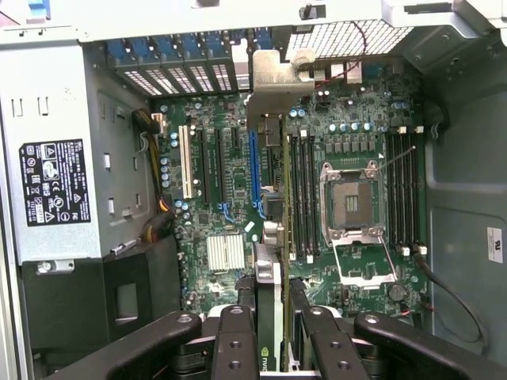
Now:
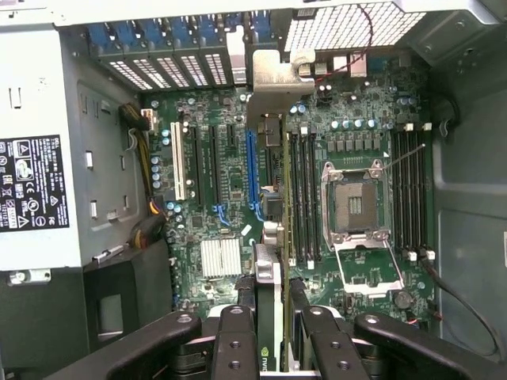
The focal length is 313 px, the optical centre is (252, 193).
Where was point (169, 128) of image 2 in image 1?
[178, 131]
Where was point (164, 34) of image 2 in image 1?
[175, 47]
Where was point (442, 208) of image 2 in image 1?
[433, 206]
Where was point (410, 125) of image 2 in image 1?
[403, 128]
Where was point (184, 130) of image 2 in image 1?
[192, 133]
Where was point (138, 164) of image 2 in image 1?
[148, 165]
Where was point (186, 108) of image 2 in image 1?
[193, 112]
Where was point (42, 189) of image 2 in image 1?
[66, 188]
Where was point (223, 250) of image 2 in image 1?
[227, 245]
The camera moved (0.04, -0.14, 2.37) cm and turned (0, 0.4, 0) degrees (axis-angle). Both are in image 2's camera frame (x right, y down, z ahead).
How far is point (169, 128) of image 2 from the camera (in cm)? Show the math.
Match in image 1: (178, 131)
Lens distortion: small
With the camera's turn undone = (178, 131) rotated by (0, -0.4, 0) degrees = (176, 131)
Parallax in x = 176 - 169 = 7 px, too small to triangulate
Depth by eye ≈ 35.3 cm
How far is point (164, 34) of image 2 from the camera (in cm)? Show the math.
Match in image 1: (175, 47)
Lens distortion: small
With the camera's turn undone = (175, 47) rotated by (0, -0.4, 0) degrees = (173, 47)
Parallax in y = 47 - 34 = 13 px
Pixels from centre = 47 - 193 = -146 px
Depth = (focal length × move down - pixels from centre × move ahead) / parallax = (313 × (-0.14) - (-146) × 2.37) / 13 = (-43.82 - (-346.02)) / 13 = 302.2 / 13 = 23.2 cm
